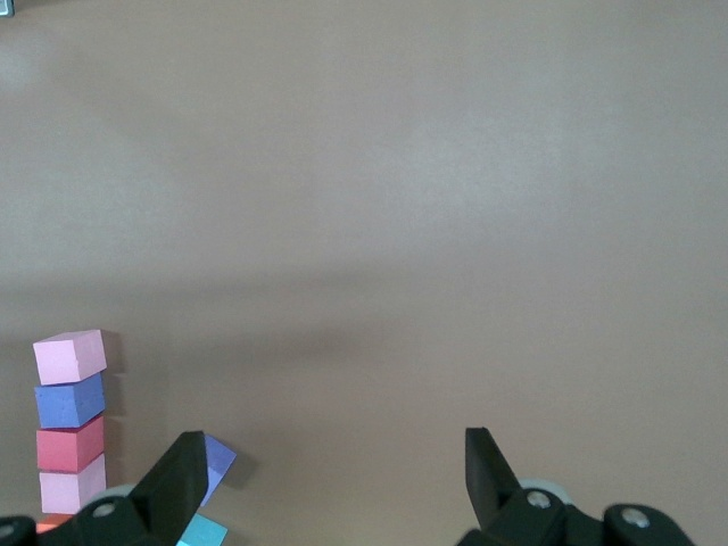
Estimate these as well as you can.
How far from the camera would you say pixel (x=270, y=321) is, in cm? In this image, the depth of pixel (x=270, y=321) is roughly 65.4 cm.
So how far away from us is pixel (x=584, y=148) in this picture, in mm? Relative to the camera, pixel (x=584, y=148) sits at a depth of 586 mm.
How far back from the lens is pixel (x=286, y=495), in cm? Pixel (x=286, y=495) is at a depth of 69.3 cm.
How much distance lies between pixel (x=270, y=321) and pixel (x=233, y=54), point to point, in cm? Pixel (x=270, y=321) and pixel (x=233, y=54) are 37.9 cm apart.
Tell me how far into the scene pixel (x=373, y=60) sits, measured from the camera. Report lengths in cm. From where the picture was taken, pixel (x=373, y=60) is about 59.0 cm away.
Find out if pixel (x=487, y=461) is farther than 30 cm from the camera nope
